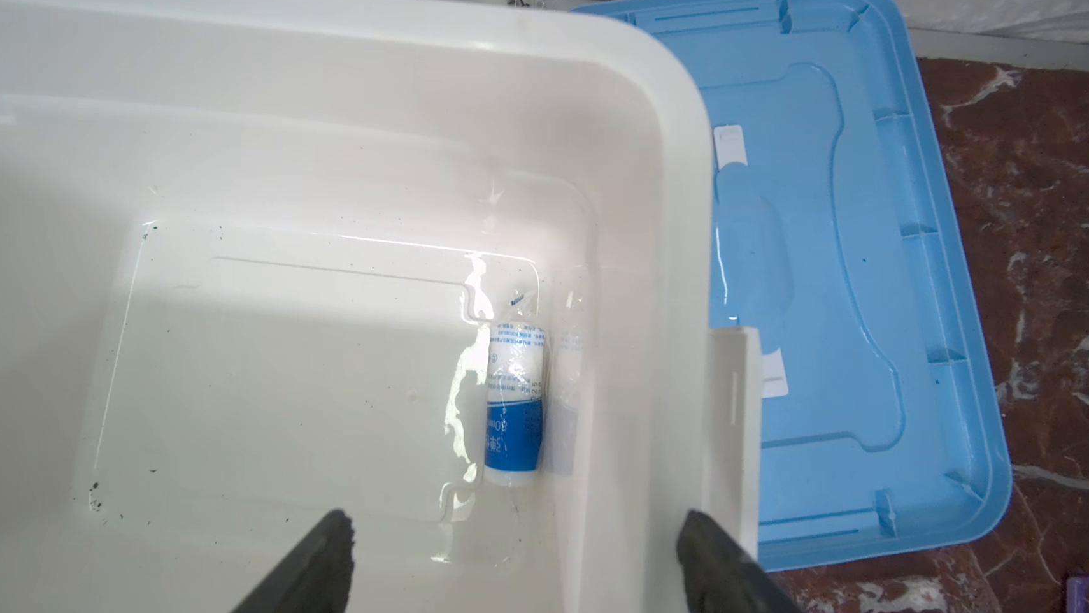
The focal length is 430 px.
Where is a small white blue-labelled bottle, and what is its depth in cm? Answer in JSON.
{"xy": [516, 344], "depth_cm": 24.5}
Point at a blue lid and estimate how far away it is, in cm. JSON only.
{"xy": [839, 264], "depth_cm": 27.7}
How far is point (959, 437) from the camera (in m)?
0.266
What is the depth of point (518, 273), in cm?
27.4
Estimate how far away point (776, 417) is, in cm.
26.6
